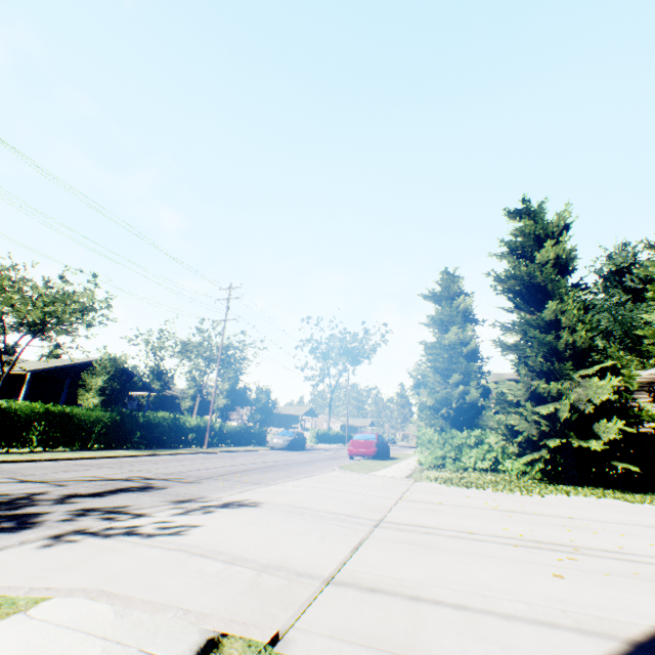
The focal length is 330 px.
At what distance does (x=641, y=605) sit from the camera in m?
3.01

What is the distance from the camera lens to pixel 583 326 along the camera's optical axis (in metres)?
12.6

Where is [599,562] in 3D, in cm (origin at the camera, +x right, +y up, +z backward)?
(340, -294, -409)

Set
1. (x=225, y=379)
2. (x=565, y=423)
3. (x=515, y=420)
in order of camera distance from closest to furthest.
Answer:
1. (x=565, y=423)
2. (x=515, y=420)
3. (x=225, y=379)

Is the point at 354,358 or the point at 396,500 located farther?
the point at 354,358

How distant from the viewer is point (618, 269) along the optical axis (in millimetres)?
59188

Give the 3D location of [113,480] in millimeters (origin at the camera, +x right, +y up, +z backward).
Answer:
(-5391, -3847, -8234)

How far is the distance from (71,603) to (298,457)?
1763 centimetres

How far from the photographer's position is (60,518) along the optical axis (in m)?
4.69

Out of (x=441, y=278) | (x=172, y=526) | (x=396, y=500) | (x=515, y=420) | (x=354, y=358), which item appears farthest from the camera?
(x=354, y=358)

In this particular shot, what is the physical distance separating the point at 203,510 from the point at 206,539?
5.84ft

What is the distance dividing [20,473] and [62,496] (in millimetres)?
4171

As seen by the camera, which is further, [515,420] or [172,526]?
[515,420]

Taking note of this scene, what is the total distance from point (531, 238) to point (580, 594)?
14080mm

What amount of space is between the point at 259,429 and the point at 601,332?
2732cm

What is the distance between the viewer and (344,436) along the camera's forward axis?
57.6m

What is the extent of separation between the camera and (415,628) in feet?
8.07

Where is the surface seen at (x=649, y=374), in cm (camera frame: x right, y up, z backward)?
(1878, -272, -1911)

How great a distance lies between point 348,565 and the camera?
11.8 ft

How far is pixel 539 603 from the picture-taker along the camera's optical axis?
296 centimetres

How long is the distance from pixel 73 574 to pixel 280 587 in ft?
6.10

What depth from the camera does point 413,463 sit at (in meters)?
18.3

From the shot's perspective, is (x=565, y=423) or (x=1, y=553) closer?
(x=1, y=553)
